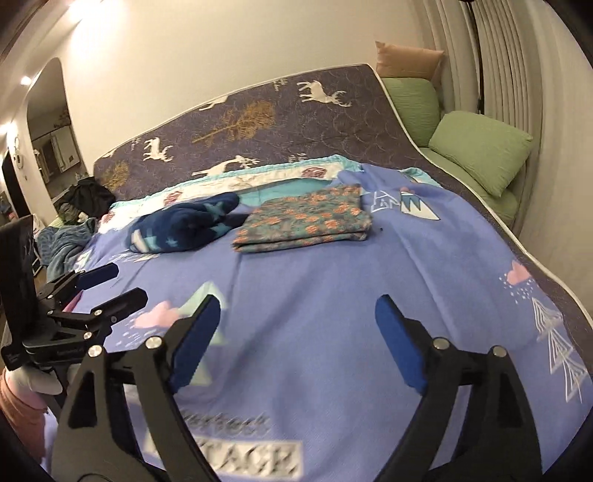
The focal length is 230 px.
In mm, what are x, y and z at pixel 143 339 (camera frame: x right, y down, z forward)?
(-213, 146, 237)

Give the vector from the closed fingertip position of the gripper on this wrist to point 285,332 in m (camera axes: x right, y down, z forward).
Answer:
(-0.014, 0.069, 0.099)

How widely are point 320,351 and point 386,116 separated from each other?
106.5 centimetres

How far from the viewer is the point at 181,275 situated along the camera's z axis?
0.345 meters

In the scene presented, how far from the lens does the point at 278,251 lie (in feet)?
1.150

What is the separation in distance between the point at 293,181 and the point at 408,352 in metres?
0.703

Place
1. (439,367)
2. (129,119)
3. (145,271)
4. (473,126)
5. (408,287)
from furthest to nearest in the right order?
(129,119)
(473,126)
(145,271)
(408,287)
(439,367)

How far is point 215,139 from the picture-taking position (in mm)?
1031

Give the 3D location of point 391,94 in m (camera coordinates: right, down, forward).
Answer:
(0.480, -0.717, 0.935)

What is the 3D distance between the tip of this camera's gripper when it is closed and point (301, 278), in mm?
165

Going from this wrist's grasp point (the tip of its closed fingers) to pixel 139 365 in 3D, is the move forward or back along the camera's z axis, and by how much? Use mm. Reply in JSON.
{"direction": "back", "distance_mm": 73}

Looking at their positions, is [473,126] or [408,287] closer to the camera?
[408,287]

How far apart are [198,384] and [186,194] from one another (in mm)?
772

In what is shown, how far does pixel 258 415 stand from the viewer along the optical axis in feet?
0.497

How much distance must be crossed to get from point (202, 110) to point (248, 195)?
0.751 m

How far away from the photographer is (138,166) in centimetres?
108.4

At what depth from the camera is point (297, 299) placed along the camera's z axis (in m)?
0.264

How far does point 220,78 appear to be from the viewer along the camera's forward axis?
1045 millimetres

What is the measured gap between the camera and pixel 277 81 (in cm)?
101.7

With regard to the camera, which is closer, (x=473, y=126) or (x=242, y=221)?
(x=242, y=221)

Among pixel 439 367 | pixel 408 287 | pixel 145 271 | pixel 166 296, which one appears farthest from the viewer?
pixel 145 271

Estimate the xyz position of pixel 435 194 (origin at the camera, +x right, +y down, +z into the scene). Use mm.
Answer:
(305, -87, 433)

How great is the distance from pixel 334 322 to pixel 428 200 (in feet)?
1.157

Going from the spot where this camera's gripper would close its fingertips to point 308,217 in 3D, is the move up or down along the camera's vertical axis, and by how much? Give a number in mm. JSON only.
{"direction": "up", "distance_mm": 63}

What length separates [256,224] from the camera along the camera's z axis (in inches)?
15.11

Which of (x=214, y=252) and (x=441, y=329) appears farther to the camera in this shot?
(x=214, y=252)

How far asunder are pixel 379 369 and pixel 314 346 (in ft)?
0.228
